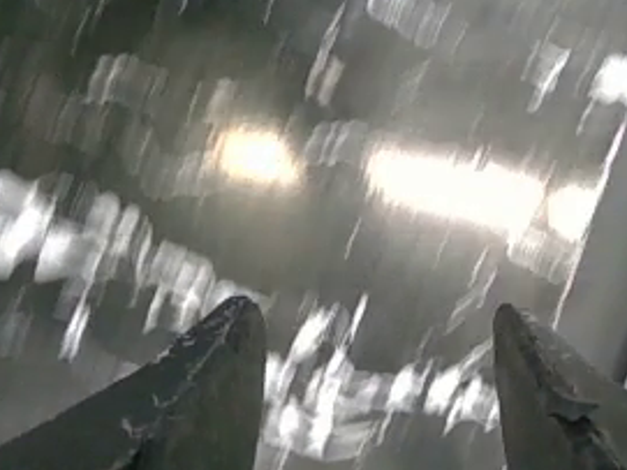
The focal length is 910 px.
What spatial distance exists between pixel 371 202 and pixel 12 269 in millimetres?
108

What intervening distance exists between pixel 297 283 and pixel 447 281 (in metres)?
0.05

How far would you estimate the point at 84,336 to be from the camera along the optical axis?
286mm

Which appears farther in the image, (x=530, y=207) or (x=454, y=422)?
(x=454, y=422)

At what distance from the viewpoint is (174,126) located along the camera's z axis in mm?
259

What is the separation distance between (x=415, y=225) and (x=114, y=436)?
19.2 centimetres

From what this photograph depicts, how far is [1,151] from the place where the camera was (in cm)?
26.0

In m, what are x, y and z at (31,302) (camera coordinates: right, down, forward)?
(-0.084, 0.020, 0.280)

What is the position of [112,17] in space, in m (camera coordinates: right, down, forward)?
(-0.054, -0.059, 0.246)

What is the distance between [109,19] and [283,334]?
10.9 centimetres

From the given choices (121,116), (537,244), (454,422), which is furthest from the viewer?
(454,422)

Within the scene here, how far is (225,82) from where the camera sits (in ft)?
0.83

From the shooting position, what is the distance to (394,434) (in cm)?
30.6

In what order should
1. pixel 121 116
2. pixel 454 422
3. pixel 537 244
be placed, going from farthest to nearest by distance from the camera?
pixel 454 422 > pixel 537 244 > pixel 121 116

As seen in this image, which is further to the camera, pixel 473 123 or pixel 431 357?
pixel 431 357

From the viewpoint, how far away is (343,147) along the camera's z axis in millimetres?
263

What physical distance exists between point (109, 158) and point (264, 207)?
46 mm

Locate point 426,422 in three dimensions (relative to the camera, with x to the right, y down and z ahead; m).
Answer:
(0.039, 0.063, 0.304)

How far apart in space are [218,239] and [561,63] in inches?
4.46

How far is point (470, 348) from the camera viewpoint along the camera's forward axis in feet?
0.96

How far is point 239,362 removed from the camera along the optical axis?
5.01 inches

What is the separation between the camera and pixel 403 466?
0.31 m
